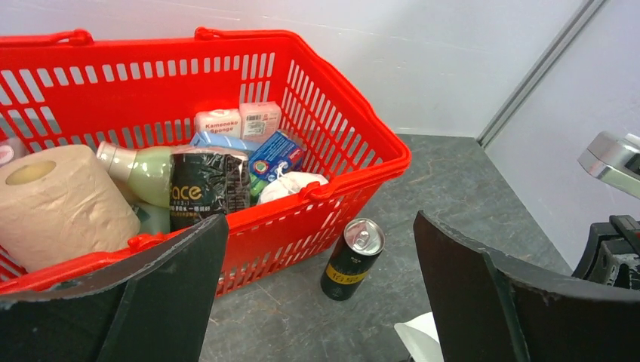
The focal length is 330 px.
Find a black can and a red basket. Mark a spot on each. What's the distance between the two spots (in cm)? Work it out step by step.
Black can: pixel (361, 241), depth ≈ 40.5 cm
Red basket: pixel (121, 90), depth ≈ 44.0 cm
Gap in the image plane ≈ 37.9 cm
Depth gap = 44.0 - 40.5 = 3.5 cm
Total distance = sqrt(gap in the image plane^2 + depth gap^2) = sqrt(37.9^2 + 3.5^2) = 38.1 cm
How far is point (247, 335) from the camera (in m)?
0.437
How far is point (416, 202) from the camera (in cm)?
68.9
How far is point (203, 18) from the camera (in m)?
0.537
